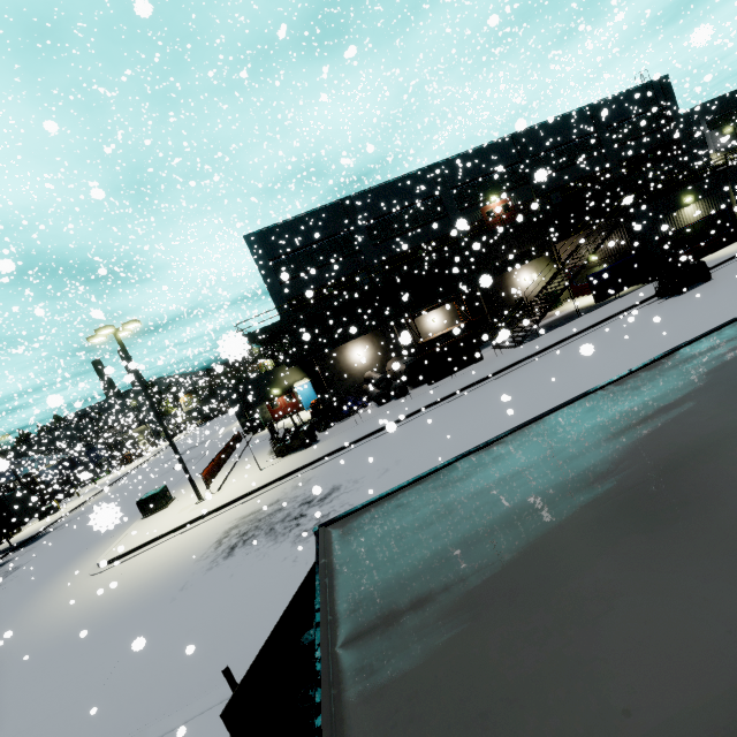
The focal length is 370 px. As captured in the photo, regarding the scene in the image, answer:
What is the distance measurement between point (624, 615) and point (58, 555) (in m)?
31.2

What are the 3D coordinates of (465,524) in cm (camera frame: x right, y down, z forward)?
(62, 100, 236)

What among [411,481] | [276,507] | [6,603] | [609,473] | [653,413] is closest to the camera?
[609,473]

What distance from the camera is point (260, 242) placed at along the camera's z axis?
2827cm

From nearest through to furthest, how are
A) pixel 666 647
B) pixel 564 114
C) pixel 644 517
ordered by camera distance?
pixel 666 647, pixel 644 517, pixel 564 114

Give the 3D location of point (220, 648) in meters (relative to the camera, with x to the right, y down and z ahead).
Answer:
(-3.28, 6.21, 8.16)

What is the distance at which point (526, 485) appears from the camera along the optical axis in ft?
8.15

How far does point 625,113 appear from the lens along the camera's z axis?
33312 mm

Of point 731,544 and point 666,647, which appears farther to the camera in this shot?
point 731,544

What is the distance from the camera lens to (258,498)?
56.0 feet

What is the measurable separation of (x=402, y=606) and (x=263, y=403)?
119 ft

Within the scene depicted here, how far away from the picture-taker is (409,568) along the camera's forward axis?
2.19m

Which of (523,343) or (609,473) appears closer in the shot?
(609,473)

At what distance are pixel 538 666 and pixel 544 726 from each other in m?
0.20

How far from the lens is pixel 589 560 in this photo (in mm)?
1719

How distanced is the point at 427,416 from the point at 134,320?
610 inches

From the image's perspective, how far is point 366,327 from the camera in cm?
2856

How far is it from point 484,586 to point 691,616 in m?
0.80

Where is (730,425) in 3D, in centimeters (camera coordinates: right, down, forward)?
(216, 34, 219)

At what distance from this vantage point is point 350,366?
2981cm

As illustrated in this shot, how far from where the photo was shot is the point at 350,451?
703 inches

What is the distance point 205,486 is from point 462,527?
23.6 meters

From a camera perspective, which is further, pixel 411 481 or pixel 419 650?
pixel 411 481
